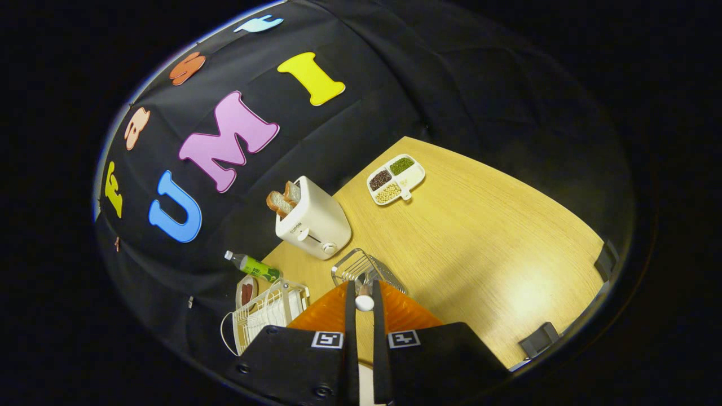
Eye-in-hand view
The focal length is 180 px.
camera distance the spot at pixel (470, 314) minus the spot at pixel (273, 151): -379 mm
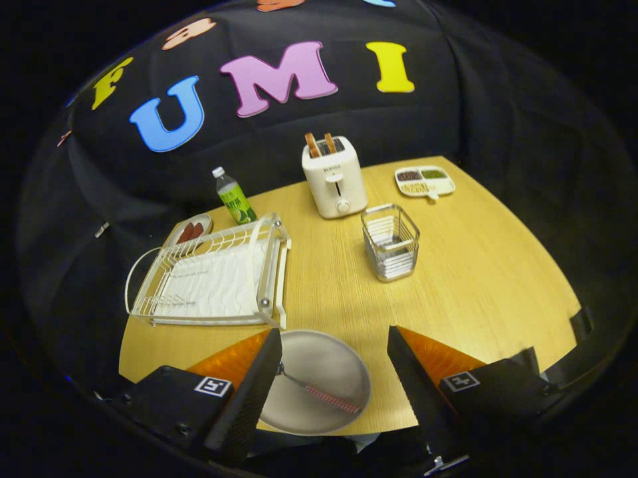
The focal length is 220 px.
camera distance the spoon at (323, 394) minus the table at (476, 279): -70 mm
